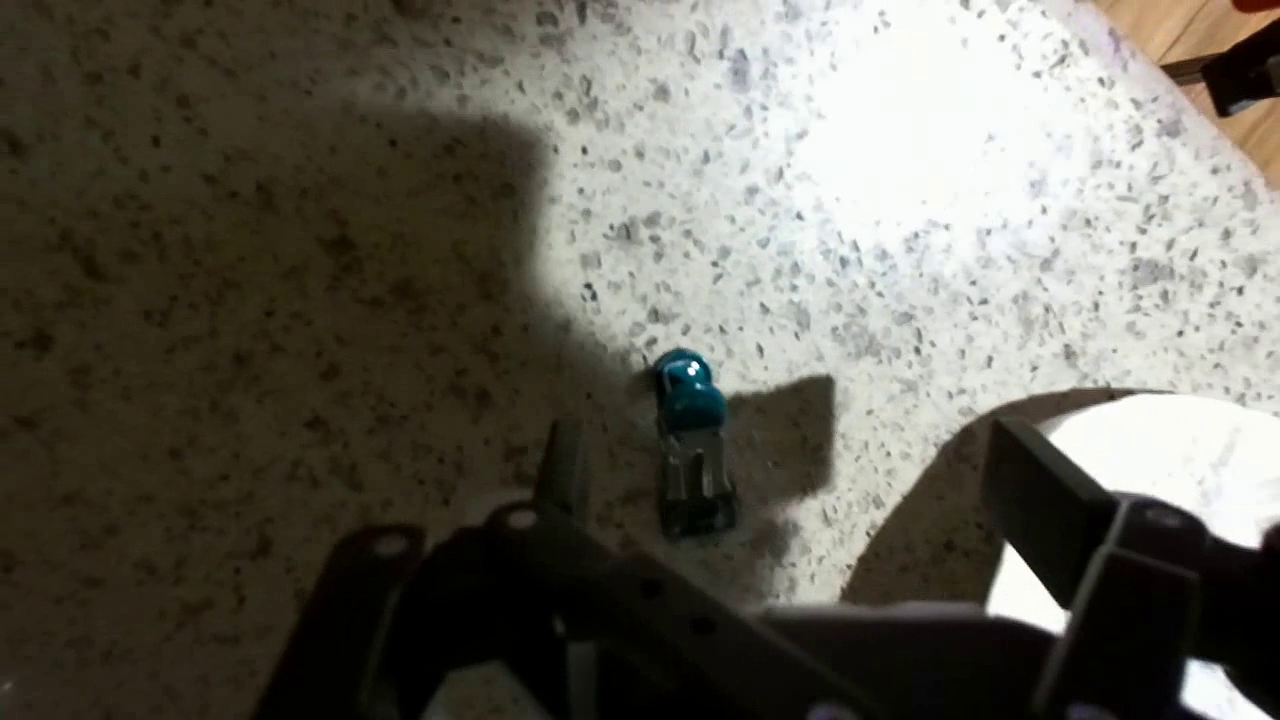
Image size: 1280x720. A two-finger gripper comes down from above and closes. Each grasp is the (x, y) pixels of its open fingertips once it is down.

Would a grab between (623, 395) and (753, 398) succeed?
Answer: Yes

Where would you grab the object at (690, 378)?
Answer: [[580, 461], [812, 447]]

